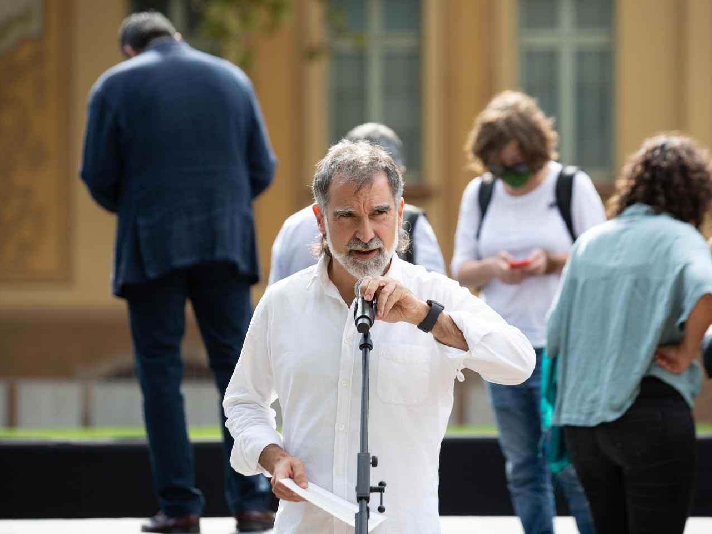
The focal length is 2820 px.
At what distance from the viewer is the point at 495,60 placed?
99.0 feet

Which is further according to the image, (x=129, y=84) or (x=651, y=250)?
(x=129, y=84)

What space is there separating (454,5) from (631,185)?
20777 mm

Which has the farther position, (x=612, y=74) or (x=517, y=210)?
(x=612, y=74)

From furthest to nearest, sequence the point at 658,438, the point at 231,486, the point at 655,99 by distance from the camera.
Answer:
the point at 655,99
the point at 231,486
the point at 658,438

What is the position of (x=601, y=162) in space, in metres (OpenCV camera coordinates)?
(2.69, -1.14, 30.89)

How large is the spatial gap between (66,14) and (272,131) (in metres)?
2.65

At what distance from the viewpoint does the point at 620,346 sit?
9084 millimetres

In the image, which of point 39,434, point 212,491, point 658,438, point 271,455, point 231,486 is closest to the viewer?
point 271,455

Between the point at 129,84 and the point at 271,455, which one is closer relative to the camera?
the point at 271,455

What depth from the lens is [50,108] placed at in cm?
3076

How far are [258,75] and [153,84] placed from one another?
64.1 feet

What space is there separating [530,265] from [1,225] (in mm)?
20241

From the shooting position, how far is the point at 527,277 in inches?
440

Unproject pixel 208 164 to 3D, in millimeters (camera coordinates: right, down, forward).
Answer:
(-565, -392, 10845)

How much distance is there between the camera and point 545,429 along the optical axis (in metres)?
10.1

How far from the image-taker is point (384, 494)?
20.9 feet

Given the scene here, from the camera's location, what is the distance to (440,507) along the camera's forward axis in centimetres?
1334

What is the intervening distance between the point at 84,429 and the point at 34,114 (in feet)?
29.8

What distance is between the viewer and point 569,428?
9347 millimetres

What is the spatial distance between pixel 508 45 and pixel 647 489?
71.0ft

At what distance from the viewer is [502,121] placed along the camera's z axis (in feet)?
36.9

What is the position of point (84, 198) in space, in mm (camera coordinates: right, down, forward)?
(-2958, -748, 30760)
